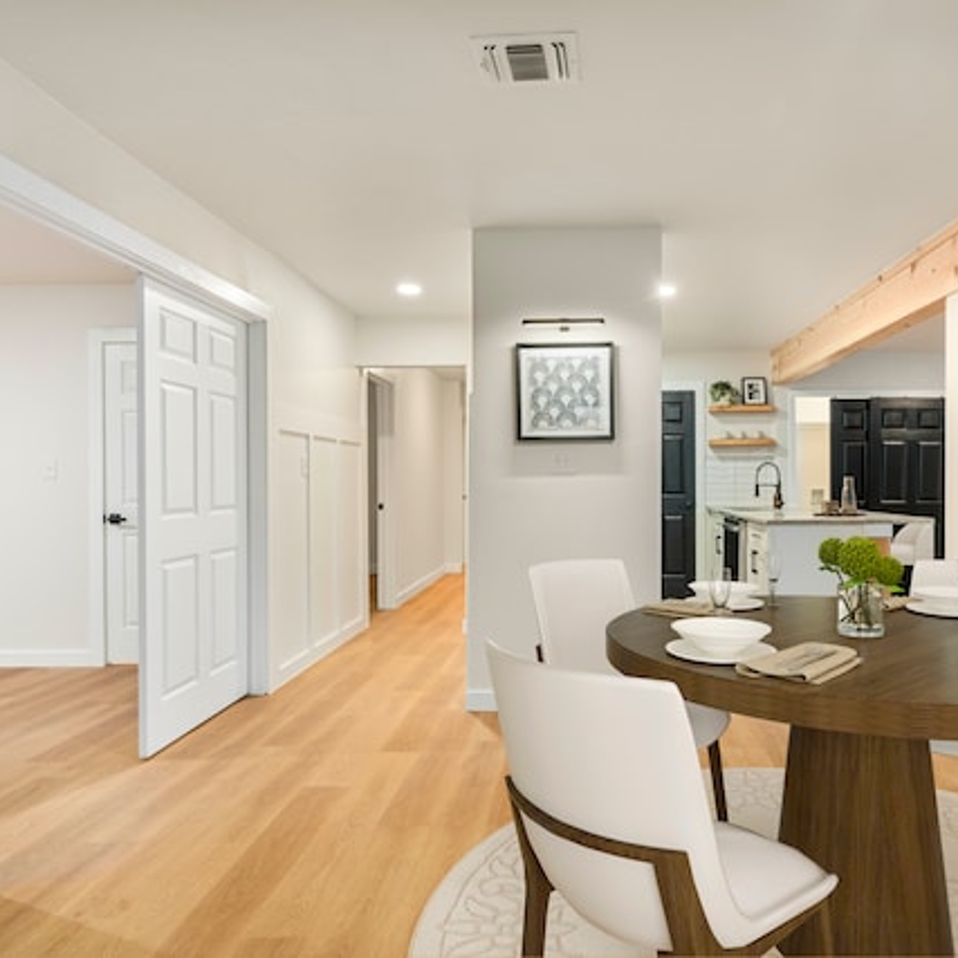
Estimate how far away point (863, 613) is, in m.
1.921
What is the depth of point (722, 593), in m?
2.221
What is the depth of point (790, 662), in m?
1.546
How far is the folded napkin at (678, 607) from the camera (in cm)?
224.4
